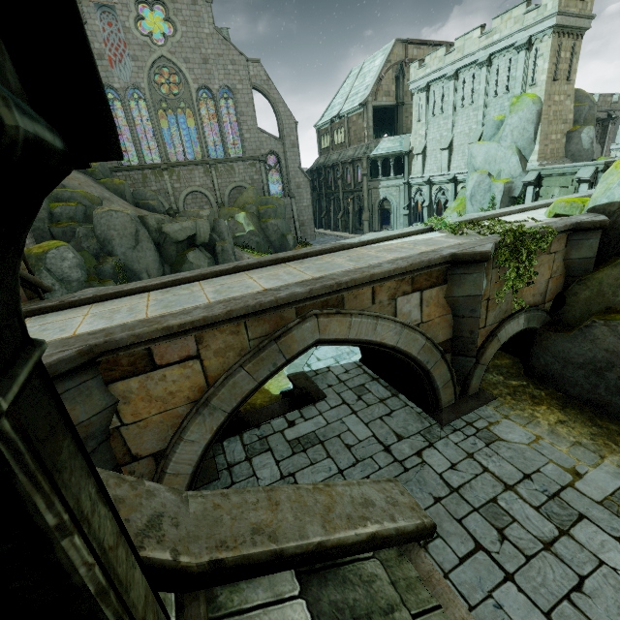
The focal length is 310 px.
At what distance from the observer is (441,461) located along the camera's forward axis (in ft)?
26.3

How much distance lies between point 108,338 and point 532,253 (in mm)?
10532

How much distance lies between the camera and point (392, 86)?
35.8 meters

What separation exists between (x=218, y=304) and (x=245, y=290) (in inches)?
61.6

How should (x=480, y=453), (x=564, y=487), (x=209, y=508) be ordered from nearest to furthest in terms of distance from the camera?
(x=209, y=508) → (x=564, y=487) → (x=480, y=453)

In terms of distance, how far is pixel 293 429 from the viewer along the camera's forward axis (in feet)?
31.7

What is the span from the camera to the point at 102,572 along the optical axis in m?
0.83

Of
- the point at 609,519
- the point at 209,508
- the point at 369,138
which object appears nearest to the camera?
the point at 209,508

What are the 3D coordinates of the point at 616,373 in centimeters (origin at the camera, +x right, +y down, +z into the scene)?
(838, 173, 847)

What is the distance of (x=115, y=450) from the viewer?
18.8ft

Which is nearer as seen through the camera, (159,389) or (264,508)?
(264,508)

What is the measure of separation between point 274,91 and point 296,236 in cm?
1616

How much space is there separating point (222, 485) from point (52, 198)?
25439 mm

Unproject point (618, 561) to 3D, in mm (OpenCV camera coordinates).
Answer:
(5626, 4584, 5652)

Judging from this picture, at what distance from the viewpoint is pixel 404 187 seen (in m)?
35.5

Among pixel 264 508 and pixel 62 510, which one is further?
pixel 264 508

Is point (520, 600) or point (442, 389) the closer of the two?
point (520, 600)

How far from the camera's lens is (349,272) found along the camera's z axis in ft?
23.0

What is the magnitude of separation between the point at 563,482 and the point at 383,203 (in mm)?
34780

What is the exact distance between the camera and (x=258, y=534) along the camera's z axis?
216cm

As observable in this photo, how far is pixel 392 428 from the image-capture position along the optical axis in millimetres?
9234

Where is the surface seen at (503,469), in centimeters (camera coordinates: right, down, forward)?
(474, 391, 761)

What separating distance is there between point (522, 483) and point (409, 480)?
255cm
